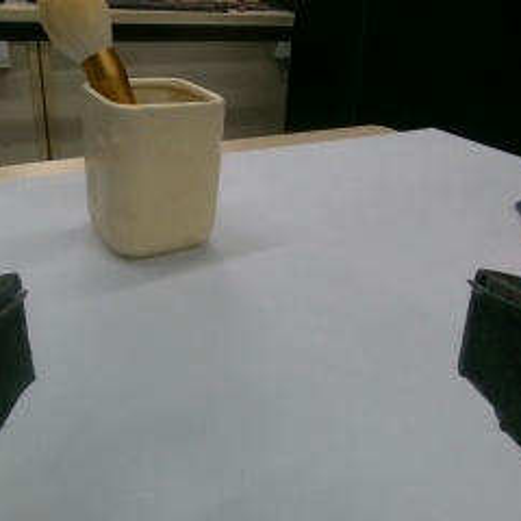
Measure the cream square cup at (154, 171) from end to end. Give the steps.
Physical span ≈ 13.3 cm
Edge pixels: (154, 79), (154, 255)
Span in pixels = 255 - 79 = 176 px
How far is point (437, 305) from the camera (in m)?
0.315
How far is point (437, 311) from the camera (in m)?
0.308
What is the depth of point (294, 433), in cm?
21.8
